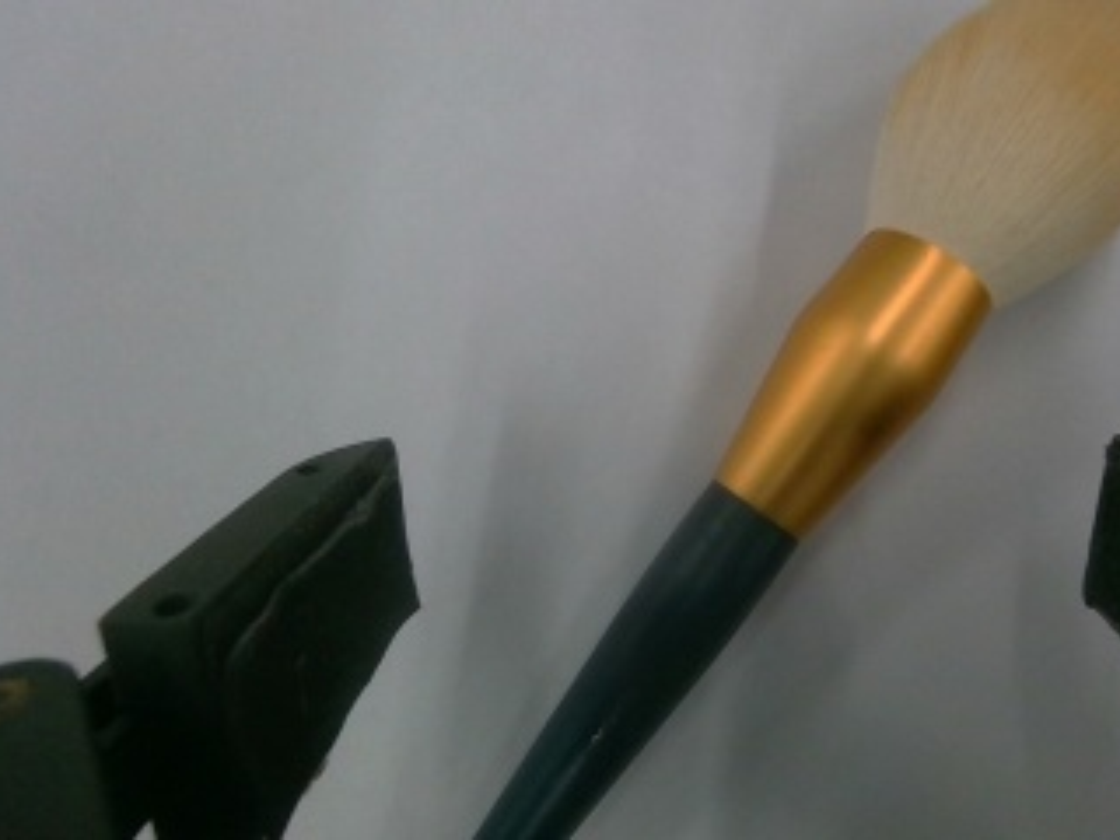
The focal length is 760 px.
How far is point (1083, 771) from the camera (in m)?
0.133
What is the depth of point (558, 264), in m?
0.135
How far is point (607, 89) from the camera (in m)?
0.137
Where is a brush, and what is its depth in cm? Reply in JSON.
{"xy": [1037, 106], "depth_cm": 10.6}
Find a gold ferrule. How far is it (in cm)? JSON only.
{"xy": [887, 323], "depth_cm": 11.0}
